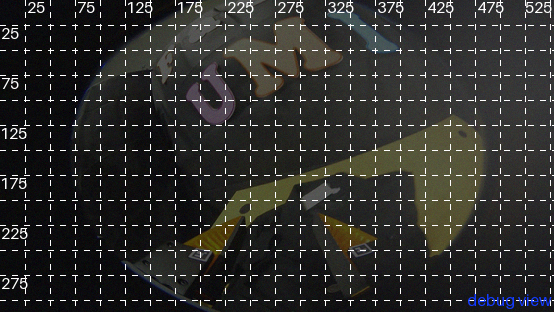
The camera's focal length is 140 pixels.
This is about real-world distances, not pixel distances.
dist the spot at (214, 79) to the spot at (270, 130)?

36.2 centimeters

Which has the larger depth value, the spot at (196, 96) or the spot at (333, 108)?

The spot at (196, 96)

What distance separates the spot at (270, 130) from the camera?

53.6 centimeters

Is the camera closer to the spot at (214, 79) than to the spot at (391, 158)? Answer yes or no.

No

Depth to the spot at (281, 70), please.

37.2 centimeters

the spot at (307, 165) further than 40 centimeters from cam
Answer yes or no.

Yes

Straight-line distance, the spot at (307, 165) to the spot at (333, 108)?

28.1 centimeters

